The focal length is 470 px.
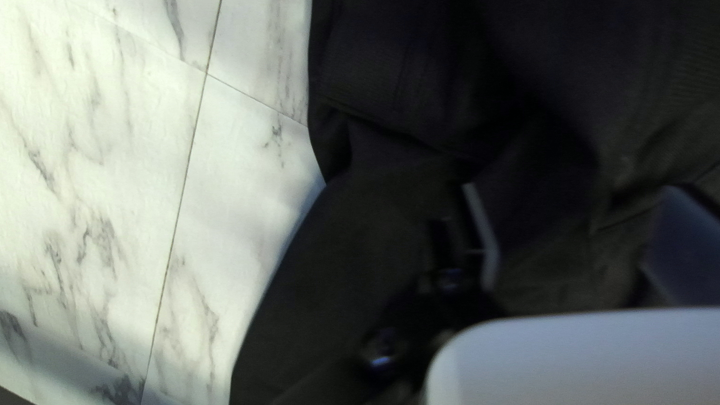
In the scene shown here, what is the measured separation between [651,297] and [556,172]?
0.095 metres

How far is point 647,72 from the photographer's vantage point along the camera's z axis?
139 millimetres

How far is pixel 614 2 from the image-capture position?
13.7cm

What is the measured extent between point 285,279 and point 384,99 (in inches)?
5.36

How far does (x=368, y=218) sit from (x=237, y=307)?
0.139 meters

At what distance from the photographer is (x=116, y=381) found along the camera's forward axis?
0.429 metres

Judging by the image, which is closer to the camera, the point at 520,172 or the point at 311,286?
the point at 520,172

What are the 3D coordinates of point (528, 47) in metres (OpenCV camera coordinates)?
(0.052, -0.048, 0.151)

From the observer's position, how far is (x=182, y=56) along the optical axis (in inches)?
9.17

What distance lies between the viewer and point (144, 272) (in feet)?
1.088

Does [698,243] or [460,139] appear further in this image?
[460,139]

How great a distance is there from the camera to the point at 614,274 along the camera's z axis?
209 mm

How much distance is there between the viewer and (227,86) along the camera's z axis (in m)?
0.235

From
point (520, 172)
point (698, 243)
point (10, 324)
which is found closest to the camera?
point (698, 243)

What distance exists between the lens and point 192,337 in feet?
1.173

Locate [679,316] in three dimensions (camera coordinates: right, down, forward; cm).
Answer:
(5.4, 1.9, 8.1)

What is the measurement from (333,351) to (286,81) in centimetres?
16.5

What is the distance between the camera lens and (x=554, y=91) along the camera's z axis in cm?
15.1

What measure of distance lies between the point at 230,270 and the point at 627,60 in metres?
0.244

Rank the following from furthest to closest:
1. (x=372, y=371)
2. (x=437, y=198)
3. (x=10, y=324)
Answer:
(x=10, y=324), (x=437, y=198), (x=372, y=371)

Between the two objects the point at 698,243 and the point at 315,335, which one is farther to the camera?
the point at 315,335

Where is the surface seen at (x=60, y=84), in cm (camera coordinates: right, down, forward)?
(-16.1, -6.3, 26.5)

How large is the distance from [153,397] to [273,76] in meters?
0.336
